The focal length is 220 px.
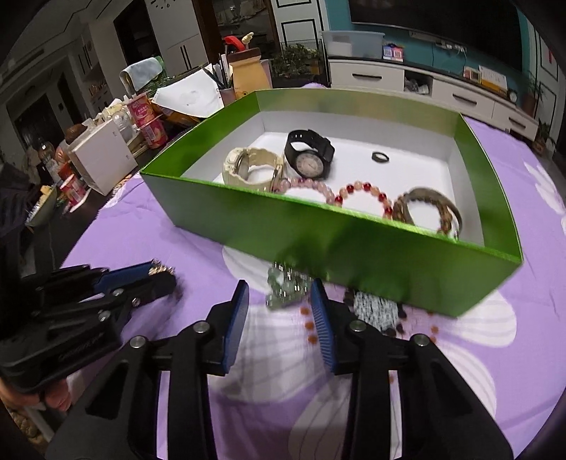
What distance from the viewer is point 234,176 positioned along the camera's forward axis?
0.194 metres

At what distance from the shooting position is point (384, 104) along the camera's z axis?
0.200 meters

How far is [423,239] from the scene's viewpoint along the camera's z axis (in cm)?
7.7

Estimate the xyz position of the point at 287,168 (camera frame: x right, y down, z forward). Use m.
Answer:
(0.008, -0.065, 0.226)

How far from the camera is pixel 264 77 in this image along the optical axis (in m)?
0.333

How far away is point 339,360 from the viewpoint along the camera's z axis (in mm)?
63

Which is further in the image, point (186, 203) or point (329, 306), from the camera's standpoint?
point (186, 203)

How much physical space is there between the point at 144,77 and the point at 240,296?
0.641m

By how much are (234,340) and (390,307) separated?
10.4 centimetres

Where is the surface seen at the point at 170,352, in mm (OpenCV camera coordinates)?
(-41, 46, 65)

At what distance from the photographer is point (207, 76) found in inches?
15.11

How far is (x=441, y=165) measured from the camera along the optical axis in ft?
0.668

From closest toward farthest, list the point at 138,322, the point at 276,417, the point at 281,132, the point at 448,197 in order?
the point at 276,417 < the point at 138,322 < the point at 448,197 < the point at 281,132

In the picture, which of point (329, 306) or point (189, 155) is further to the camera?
point (189, 155)

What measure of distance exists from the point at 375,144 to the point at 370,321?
0.717 feet

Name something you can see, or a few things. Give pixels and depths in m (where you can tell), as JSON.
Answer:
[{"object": "green box", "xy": [371, 255], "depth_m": 0.102}, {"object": "cream watch", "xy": [249, 168]}, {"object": "black watch", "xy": [310, 161], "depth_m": 0.204}, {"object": "ring", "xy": [380, 156]}, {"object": "pale green bead bracelet", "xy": [286, 288]}]

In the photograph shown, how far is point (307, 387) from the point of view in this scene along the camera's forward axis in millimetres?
104

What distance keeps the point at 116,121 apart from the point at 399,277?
624 millimetres
